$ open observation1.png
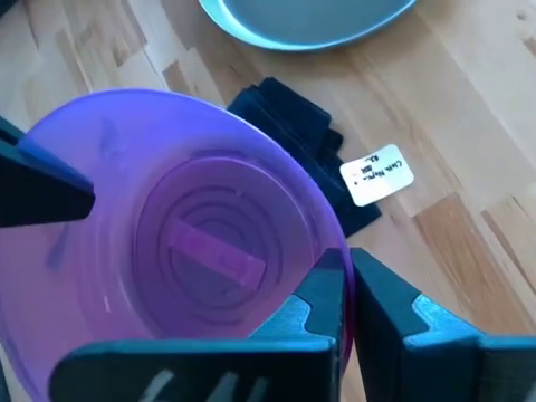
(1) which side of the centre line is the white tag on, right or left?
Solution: right
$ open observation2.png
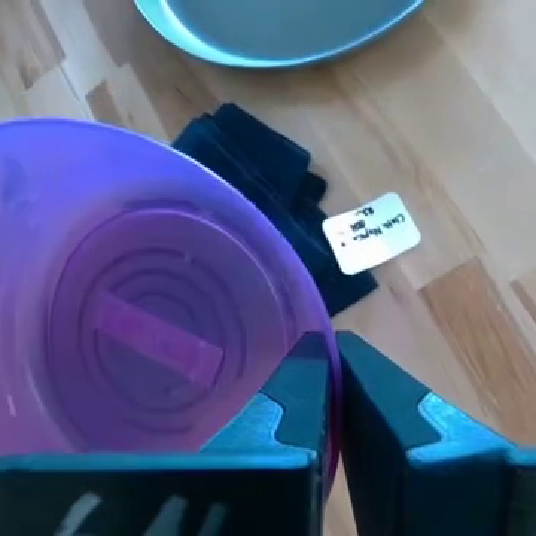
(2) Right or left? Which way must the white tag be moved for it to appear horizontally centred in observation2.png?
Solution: left
